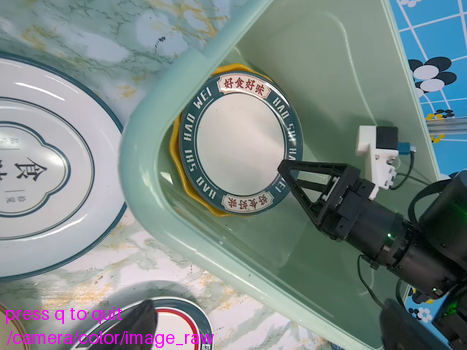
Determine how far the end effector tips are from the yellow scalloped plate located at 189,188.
Approx. 22.7 centimetres.
